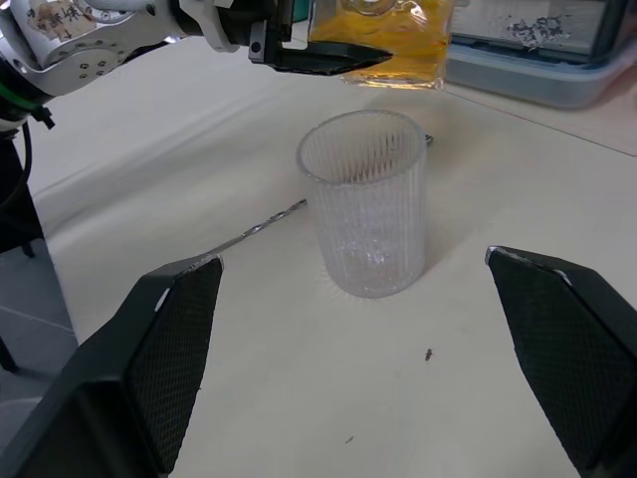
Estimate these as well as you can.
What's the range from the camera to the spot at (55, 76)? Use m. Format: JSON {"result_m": 0.278}
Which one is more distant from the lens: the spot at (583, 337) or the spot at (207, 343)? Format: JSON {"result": "spot at (207, 343)"}
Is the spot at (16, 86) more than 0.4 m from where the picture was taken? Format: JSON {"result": false}
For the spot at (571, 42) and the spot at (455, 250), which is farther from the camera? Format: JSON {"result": "spot at (571, 42)"}
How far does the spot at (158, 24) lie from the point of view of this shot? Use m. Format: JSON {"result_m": 0.277}
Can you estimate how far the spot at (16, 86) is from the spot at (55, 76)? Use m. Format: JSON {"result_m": 0.031}
